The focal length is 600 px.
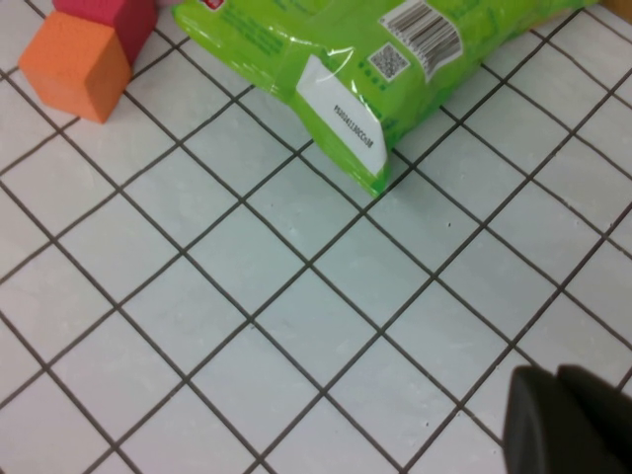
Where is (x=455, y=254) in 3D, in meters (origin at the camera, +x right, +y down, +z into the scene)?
(0.069, 0.002, 0.291)

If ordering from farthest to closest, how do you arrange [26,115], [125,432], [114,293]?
[26,115], [114,293], [125,432]

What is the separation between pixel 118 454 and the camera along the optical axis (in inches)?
9.82

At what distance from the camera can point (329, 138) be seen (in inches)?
10.64

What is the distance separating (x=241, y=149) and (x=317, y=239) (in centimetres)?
6.2

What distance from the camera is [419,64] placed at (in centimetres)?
25.7

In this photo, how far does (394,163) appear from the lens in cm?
30.8

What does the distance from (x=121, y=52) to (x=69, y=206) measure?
0.081 metres

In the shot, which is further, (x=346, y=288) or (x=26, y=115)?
(x=26, y=115)

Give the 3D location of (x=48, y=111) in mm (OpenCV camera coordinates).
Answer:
(-134, -71, 307)

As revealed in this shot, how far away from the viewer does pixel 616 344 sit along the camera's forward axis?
0.279 m

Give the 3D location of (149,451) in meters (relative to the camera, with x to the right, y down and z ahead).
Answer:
(-0.068, 0.084, 0.250)

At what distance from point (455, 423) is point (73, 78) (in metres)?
0.231

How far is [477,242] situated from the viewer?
0.965 feet

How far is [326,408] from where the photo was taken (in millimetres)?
261

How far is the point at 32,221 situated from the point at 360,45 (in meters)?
0.172

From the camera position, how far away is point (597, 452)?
0.085 meters

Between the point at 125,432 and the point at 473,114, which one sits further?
the point at 473,114

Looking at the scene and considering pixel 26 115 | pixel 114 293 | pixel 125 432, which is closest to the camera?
pixel 125 432

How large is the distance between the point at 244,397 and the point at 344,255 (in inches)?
3.17

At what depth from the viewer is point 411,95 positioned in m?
0.258

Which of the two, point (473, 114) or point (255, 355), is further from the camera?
point (473, 114)

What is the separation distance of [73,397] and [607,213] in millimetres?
267
